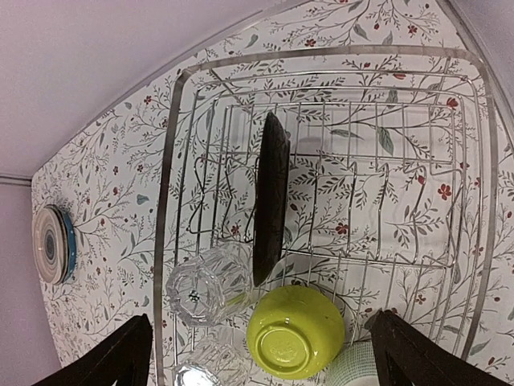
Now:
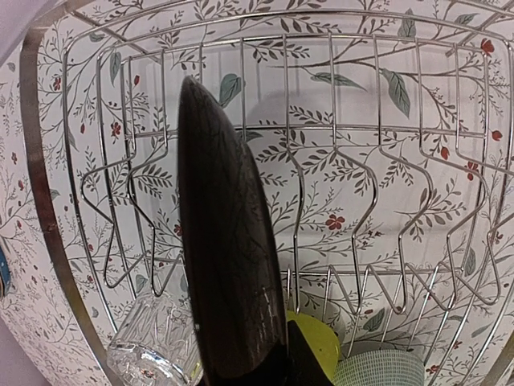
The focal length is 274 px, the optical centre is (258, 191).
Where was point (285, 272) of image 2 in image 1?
[305, 266]
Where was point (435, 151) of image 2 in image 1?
[413, 178]
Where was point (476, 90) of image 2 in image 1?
[444, 134]
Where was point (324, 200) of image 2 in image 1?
[335, 212]
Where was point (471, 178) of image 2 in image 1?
[445, 198]
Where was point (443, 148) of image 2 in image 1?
[420, 176]
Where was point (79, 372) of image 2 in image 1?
hidden
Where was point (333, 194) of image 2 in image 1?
[341, 207]
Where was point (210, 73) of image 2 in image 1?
hidden
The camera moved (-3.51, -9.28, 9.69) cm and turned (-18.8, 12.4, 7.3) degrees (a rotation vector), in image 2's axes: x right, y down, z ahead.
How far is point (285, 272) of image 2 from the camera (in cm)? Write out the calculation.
Same point in image 1: (305, 266)
Lens distortion: small
With the camera's turn undone = (305, 266) rotated by (18.8, -12.4, -7.3) degrees = (247, 171)
Disparity in y = 171 - 272 = -101 px
Pixels from centre = 171 - 191 = -20 px
Depth = (focal length · move down - pixels from centre · move ahead) / disparity = (274 · (-9.28) - (-20) · 9.69) / (-101) = (-2542.72 - (-193.8)) / (-101) = -2348.92 / (-101) = 23.3 cm
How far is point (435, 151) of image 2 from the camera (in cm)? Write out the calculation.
Same point in image 1: (413, 178)
Lens distortion: too large to triangulate
Estimated depth ≈ 18.2 cm
